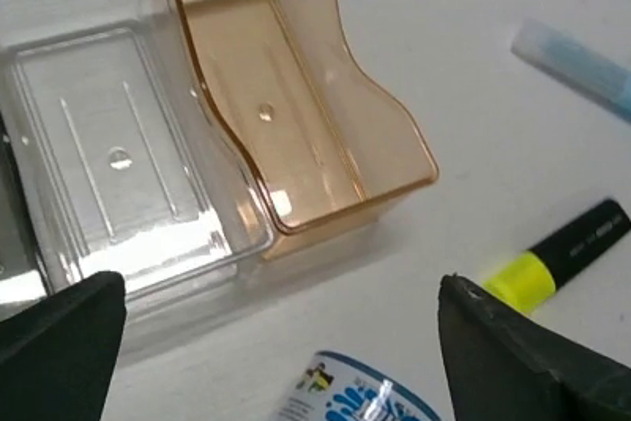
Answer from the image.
* **the yellow highlighter at [570, 249] approach depth from the fingertips:** 12.0 cm
* **the yellow highlighter at [570, 249] horizontal side vs hand:** Right
